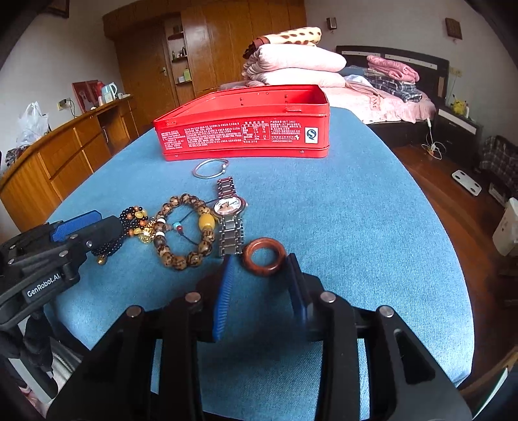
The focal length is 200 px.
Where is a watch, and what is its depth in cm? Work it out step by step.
Pixel: (229, 208)
Opposite edges: (214, 215), (241, 217)
Size in the image = √((241 − 214)² + (217 − 215)²) = 27 px
Real size ≈ 2.3 cm
Depth = focal length × real size / size in the image = 200 × 2.3 / 27 = 17.0 cm
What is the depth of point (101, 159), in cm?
101.4
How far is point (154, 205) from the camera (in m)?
0.200
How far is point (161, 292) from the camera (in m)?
0.120
